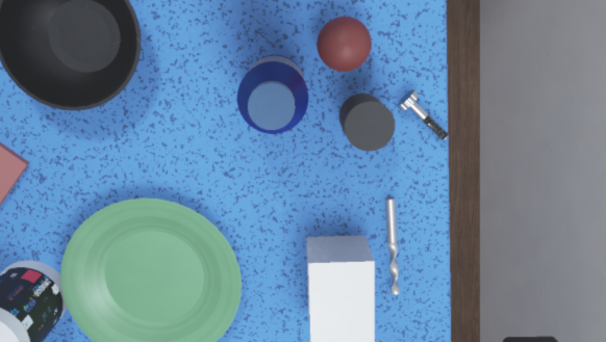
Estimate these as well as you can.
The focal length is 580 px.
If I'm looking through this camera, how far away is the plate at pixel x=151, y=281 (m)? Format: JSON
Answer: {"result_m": 0.523}
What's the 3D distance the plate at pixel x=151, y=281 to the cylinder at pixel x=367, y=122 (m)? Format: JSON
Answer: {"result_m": 0.245}
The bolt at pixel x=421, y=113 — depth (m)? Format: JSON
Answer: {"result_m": 0.480}
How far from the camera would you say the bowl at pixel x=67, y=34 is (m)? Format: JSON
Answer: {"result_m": 0.465}
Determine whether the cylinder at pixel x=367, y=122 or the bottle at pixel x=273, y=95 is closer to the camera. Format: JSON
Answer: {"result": "bottle"}
